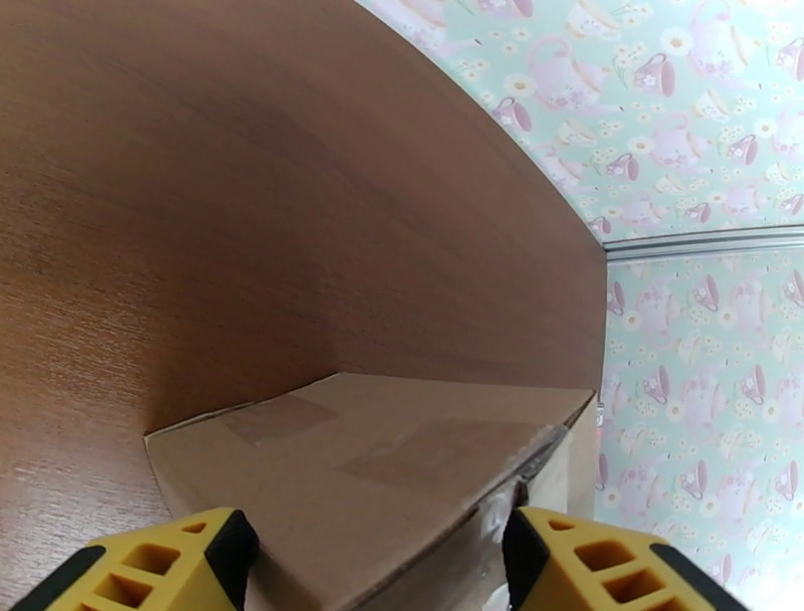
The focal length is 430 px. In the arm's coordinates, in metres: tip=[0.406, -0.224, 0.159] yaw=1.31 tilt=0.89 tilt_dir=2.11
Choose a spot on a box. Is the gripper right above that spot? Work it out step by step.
Box: at (378, 486)
Spot straight below the gripper: (381, 521)
Gap right in the picture ≈ 0.014 m
Gap up in the picture ≈ 0.003 m
Picture right, in the arm's axes = (cos(yaw), sin(yaw)) = (cos(1.31), sin(1.31)) = (0.258, 0.966)
Picture up, in the arm's axes = (-sin(yaw), cos(yaw)) = (-0.966, 0.258)
Move = gap right * picture right + gap up * picture up = 0.014 * (0.258, 0.966) + 0.003 * (-0.966, 0.258) = (0.001, 0.014) m
New position = tip + move = (0.406, -0.224) + (0.001, 0.014) = (0.407, -0.210) m
Length of the move = sqrt(0.001^2 + 0.014^2) = 0.014 m
Lined up (within 0.02 m)? 0.014 < 0.02, so yes
